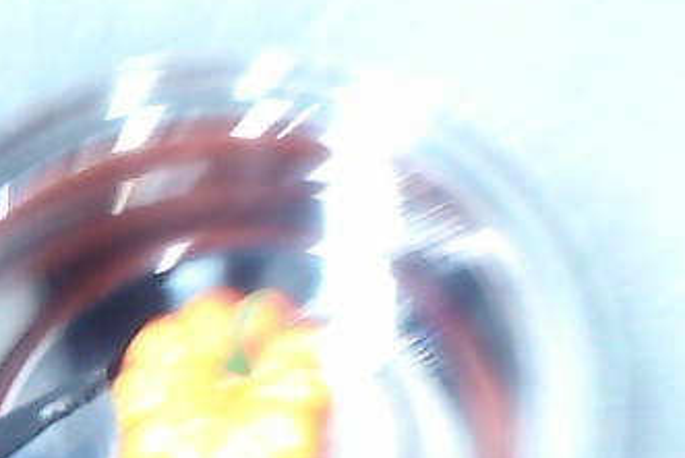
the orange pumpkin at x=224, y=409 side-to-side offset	0.070 m to the left
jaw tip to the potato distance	potato not visible
